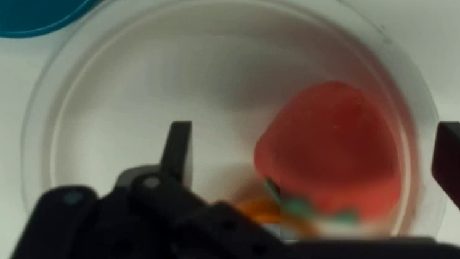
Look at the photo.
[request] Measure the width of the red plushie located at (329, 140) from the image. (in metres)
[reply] around 0.056 m
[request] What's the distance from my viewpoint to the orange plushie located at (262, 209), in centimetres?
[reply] around 19.6 cm
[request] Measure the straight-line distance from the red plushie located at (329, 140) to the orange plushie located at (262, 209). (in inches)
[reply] around 2.0 in
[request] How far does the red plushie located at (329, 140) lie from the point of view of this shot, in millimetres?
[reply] around 164 mm
